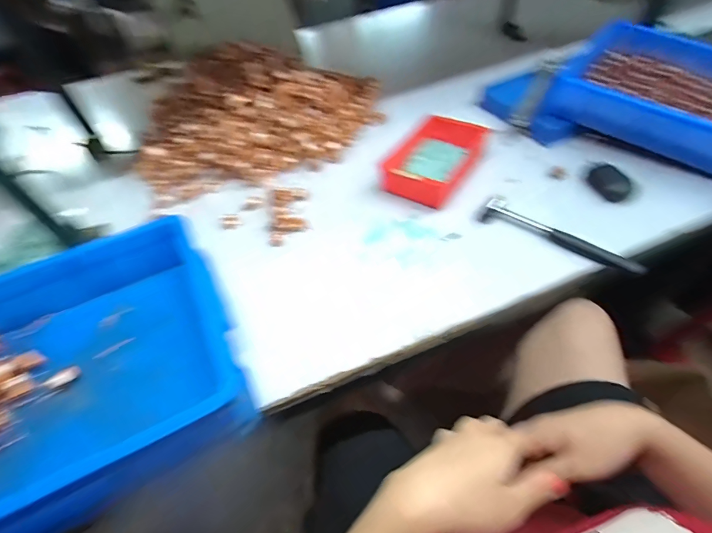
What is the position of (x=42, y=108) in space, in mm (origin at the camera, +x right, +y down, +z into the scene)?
(-673, -340, 776)

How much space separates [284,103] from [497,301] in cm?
56.8

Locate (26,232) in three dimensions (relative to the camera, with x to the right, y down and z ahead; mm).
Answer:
(-501, -51, 550)

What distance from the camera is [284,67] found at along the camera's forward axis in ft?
2.351

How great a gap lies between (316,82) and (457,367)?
63.7 centimetres

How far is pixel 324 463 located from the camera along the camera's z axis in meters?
0.566

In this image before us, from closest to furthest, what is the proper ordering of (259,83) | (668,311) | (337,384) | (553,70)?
(337,384) < (259,83) < (553,70) < (668,311)

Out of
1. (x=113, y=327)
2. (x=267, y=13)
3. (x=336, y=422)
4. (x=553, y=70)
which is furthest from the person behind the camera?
(x=267, y=13)

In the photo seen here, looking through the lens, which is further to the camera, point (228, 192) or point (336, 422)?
point (228, 192)

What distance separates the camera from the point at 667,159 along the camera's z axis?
0.623 metres

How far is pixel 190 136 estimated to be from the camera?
732 millimetres

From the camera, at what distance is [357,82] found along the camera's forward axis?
2.755 ft

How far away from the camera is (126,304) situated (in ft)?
1.744

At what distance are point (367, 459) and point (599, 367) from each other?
0.371 m

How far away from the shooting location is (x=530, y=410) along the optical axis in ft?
1.801

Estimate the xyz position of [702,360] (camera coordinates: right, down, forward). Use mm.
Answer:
(1160, 313, 1209)

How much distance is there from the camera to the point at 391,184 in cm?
64.6

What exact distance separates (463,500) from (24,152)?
105.6 centimetres

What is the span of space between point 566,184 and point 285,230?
521 mm

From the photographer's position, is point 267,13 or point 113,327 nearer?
point 113,327

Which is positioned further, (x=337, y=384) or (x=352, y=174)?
(x=352, y=174)

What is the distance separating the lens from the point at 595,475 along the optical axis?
32.6cm

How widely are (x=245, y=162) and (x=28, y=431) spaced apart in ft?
1.692
